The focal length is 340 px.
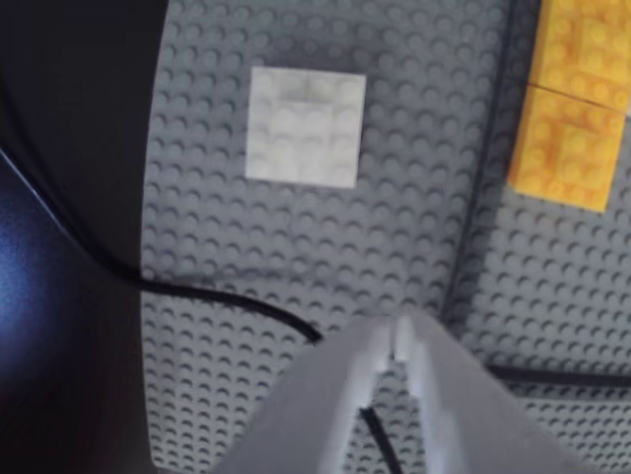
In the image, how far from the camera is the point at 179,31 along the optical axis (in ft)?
0.550

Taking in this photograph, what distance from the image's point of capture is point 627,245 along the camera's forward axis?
17.8 centimetres

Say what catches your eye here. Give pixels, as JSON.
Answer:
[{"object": "cube", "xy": [306, 124]}]

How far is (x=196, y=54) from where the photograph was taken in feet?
0.555
